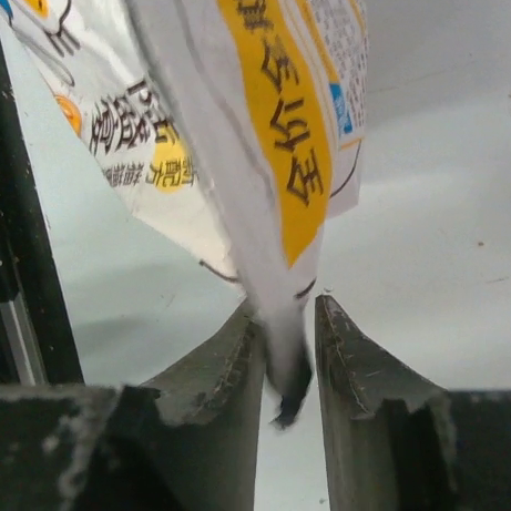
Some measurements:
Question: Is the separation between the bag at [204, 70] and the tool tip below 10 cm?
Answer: yes

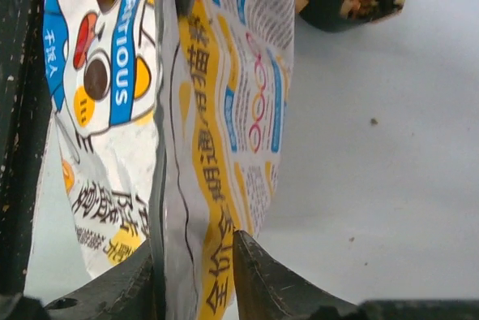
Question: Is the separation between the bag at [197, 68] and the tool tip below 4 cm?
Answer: no

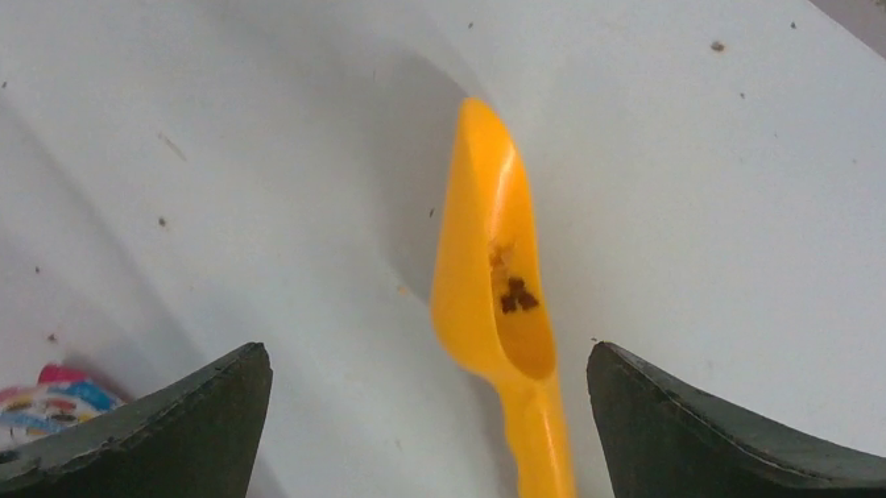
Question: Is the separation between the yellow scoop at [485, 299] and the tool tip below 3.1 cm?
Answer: no

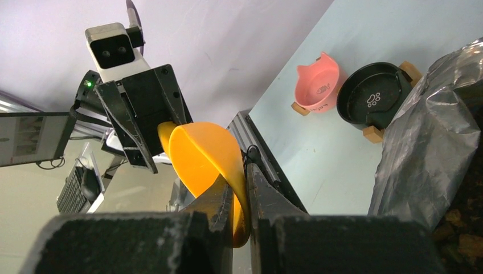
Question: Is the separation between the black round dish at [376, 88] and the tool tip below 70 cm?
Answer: yes

